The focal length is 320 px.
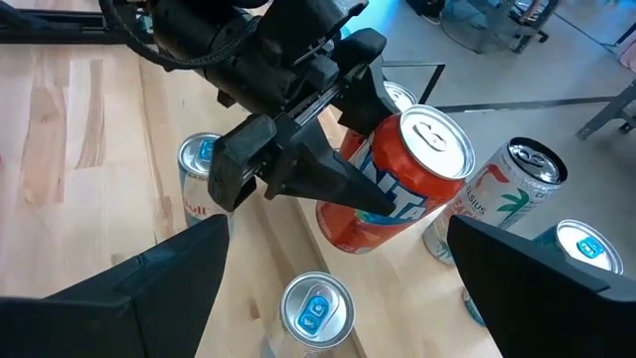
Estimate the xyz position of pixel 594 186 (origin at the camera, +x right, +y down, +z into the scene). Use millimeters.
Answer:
(1788, 67, 2039)

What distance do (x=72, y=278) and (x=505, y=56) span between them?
367.1cm

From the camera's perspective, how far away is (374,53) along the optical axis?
0.782ft

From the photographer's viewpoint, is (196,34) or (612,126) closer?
(196,34)

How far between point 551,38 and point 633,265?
3063 millimetres

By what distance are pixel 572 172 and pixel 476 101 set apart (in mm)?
780

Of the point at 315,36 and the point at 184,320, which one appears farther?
the point at 315,36

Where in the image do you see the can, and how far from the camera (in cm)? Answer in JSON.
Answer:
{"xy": [397, 184], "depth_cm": 18.6}

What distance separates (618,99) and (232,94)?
9.910 feet

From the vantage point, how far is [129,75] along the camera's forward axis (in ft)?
1.71

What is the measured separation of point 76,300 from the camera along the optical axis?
0.183 feet

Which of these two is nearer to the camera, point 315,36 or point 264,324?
point 315,36

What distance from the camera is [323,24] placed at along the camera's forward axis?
6.73 inches

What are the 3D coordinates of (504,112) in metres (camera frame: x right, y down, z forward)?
(1.409, -0.470, 2.384)

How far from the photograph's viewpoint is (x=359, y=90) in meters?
0.24

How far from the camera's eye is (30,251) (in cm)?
32.3

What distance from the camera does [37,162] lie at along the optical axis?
1.264ft

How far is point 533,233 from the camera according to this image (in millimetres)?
1664
